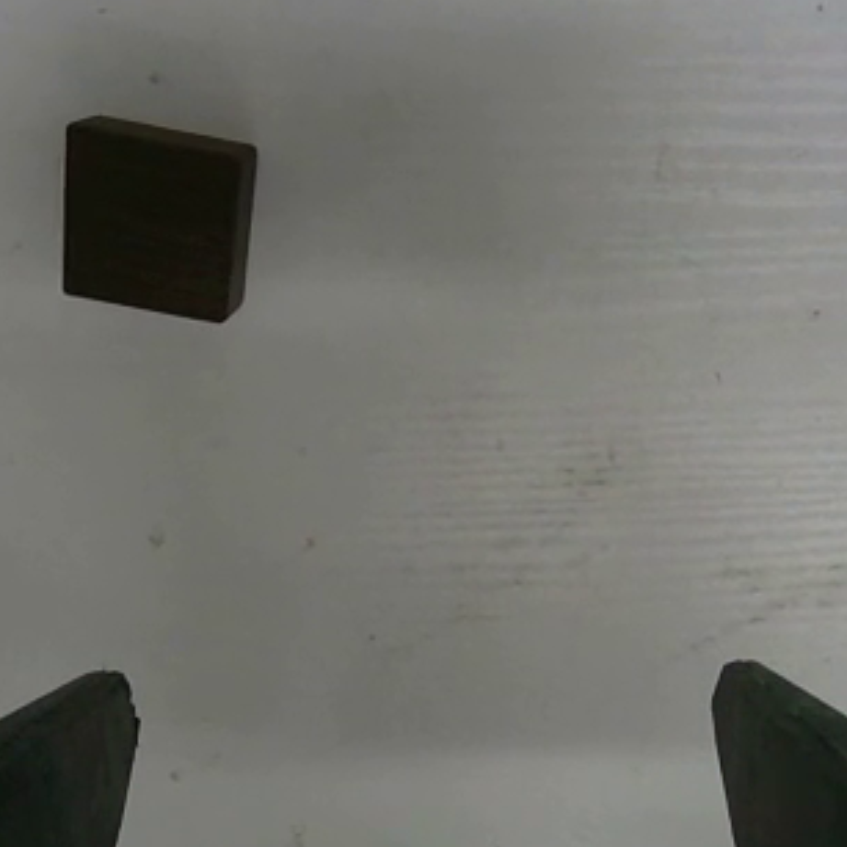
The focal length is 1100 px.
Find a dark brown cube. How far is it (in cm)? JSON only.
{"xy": [158, 202], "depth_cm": 18.5}
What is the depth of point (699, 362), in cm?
20.6
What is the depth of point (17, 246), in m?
0.203
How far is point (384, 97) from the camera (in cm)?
18.7
